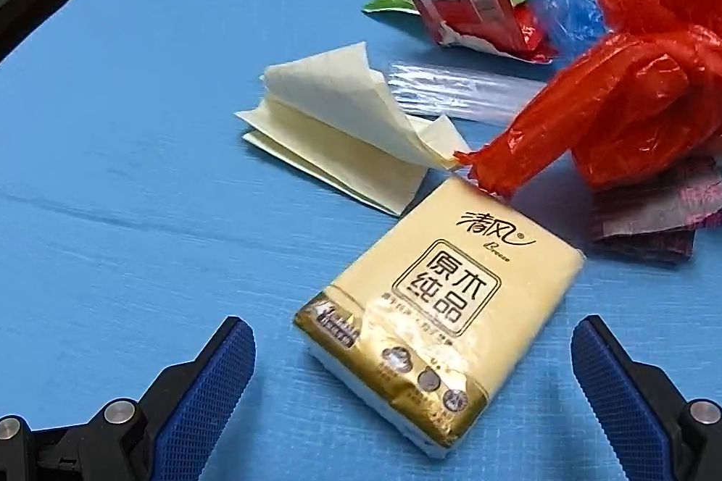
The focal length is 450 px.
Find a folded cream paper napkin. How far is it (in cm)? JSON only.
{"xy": [328, 127], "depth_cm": 17.3}
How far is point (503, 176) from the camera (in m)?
0.14
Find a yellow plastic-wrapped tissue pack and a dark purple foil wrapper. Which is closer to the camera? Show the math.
Yellow plastic-wrapped tissue pack: at (441, 308), depth ≈ 11.4 cm
Dark purple foil wrapper: at (662, 214), depth ≈ 14.5 cm
Comparison: 11.4 < 14.5
Answer: yellow plastic-wrapped tissue pack
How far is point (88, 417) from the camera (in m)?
0.10
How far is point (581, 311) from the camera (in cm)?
14.5
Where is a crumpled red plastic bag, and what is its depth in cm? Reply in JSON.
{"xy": [669, 54], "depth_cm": 11.7}
